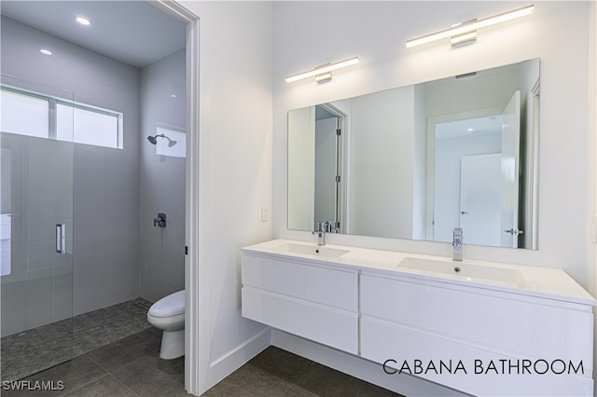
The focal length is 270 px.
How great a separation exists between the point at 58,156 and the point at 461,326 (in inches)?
130

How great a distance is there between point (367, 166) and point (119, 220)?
282 centimetres

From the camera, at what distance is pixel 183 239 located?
2.85m

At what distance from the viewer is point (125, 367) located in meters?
1.95

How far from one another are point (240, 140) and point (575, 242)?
205cm

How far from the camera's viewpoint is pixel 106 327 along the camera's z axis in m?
2.55

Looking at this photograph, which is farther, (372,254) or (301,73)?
(301,73)

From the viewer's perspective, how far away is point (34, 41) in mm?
2412

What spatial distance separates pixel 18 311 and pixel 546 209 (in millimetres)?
3794

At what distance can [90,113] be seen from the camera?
2.81 meters

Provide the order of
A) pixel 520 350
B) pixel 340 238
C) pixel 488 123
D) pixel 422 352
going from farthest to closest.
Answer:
pixel 340 238, pixel 488 123, pixel 422 352, pixel 520 350

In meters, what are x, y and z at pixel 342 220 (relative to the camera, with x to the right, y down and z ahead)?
(0.34, 0.17, 2.07)

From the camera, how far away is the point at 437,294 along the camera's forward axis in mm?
1245

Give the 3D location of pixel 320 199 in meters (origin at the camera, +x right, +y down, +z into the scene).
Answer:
(0.18, 0.01, 2.20)

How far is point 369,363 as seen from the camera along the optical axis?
181cm

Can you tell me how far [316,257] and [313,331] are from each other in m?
0.44

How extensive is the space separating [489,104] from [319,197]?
1262 millimetres

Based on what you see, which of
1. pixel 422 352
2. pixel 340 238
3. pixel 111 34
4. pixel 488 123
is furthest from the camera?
pixel 111 34

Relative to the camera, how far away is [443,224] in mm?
1686

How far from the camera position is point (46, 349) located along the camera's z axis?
2.11m

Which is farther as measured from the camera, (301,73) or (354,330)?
(301,73)

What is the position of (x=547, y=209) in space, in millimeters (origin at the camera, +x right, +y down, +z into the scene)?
(1298, 56, 1394)

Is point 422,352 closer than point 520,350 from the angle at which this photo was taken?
No
